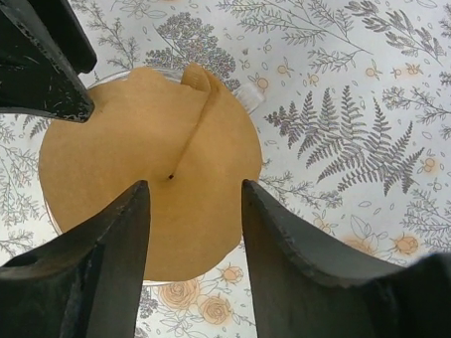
gripper to the paper at pixel [149, 167]: go left or go right? Left
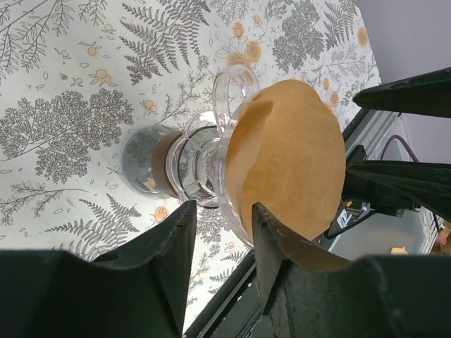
gripper to the dripper at pixel [201, 162]: go left or go right? Left
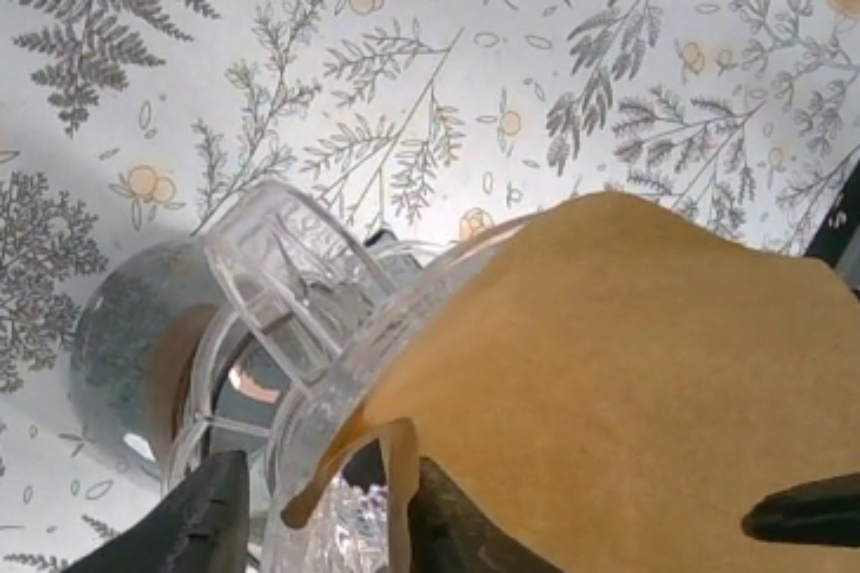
gripper to the brown paper coffee filter at pixel [660, 399]: go left or go right? Right
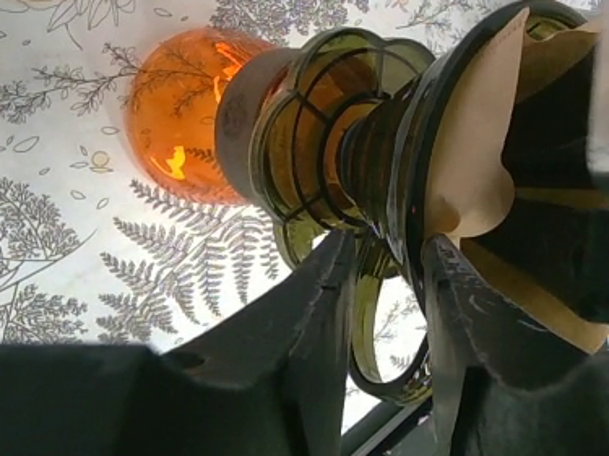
gripper to the dripper at pixel [327, 132]: go left or go right? Left
